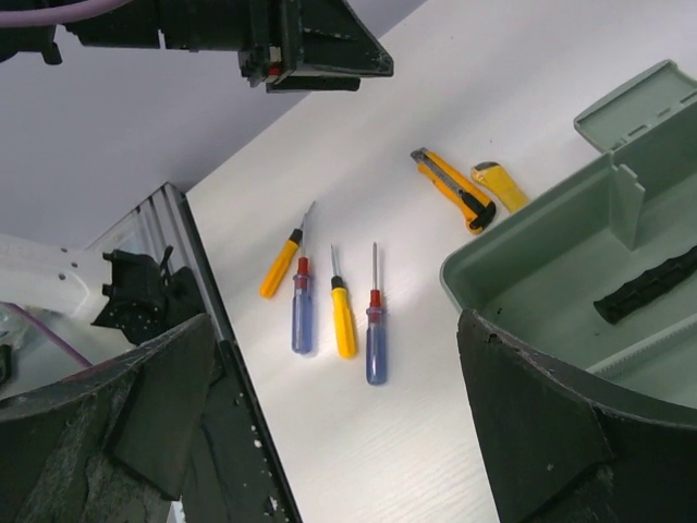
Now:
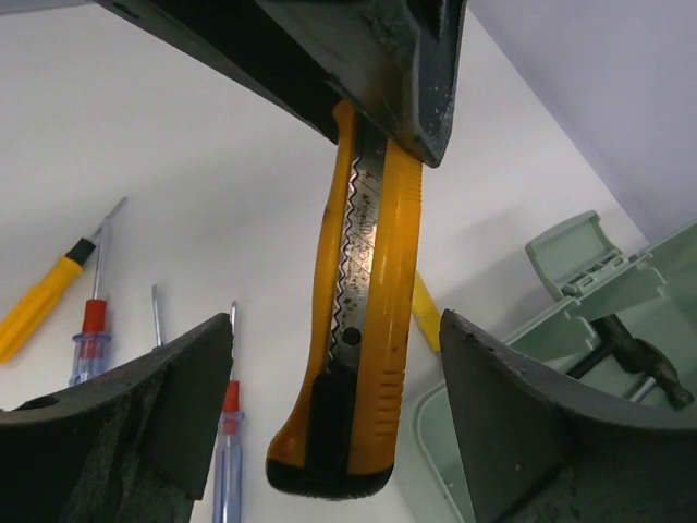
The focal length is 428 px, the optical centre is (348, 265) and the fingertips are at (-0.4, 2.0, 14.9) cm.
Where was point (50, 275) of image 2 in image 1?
[283, 250]
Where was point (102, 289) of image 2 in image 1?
[307, 252]
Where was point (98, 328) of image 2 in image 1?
[305, 272]
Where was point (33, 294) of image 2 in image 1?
[275, 262]
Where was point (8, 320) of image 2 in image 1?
[267, 276]
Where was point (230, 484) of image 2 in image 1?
[376, 352]
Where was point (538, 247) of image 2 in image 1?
[586, 119]
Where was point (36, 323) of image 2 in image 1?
[279, 276]
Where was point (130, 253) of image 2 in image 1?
[319, 230]
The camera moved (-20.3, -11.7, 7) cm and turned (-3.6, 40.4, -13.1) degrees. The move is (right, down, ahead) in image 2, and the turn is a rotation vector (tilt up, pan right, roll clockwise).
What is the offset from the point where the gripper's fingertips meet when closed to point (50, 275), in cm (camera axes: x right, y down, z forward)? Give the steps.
In image 1: (283, 250)
Lens distortion: small
Without the rotation = (283, 250) rotated by (3.6, -40.4, 13.1) degrees = (-129, 138)
Shift in x = -129 - 50 = -179 px
Pixels from centre = -129 - 348 = -477 px
Depth = (focal length × move right - pixels from centre × move ahead) / shift = (428 × (-20.3) - (-477) × 7) / (-179) = (-8688.4 - (-3339)) / (-179) = -5349.4 / (-179) = 29.9 cm
Right of the camera ≈ -21.1 cm
Down from the camera ≈ 0.7 cm
Offset = (right, down, depth) - fingertips = (-21.1, 0.7, 29.9) - (-0.4, 2.0, 14.9) = (-20.7, -1.3, 15.0) cm
Between the fingers? no
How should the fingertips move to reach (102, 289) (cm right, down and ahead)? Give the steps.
In image 1: (307, 252)
Lens distortion: small
Without the rotation = (307, 252) rotated by (3.6, -40.4, 13.1) degrees = (-80, 154)
Shift in x = -80 - 102 = -182 px
Pixels from centre = -80 - 348 = -428 px
Depth = (focal length × move right - pixels from centre × move ahead) / shift = (428 × (-20.3) - (-428) × 7) / (-182) = (-8688.4 - (-2996)) / (-182) = -5692.4 / (-182) = 31.3 cm
Right of the camera = (x - centre x) × depth / focal length = (102 - 348) × 31.3 / 428 = -18.0 cm
Down from the camera = (y - centre y) × depth / focal length = (289 - 265) × 31.3 / 428 = 1.8 cm
Offset = (right, down, depth) - fingertips = (-18.0, 1.8, 31.3) - (-0.4, 2.0, 14.9) = (-17.6, -0.2, 16.4) cm
Between the fingers? no
